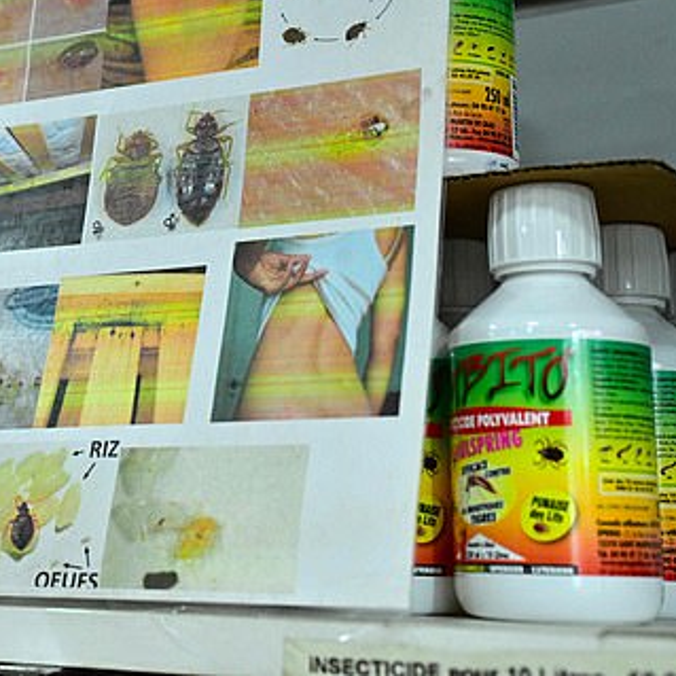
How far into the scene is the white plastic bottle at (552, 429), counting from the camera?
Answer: Estimated at 74.9 centimeters.
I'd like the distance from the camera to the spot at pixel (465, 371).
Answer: Close to 77.4 centimeters.
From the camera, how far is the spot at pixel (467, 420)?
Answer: Around 77.0 centimeters.
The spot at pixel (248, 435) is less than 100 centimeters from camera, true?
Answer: yes
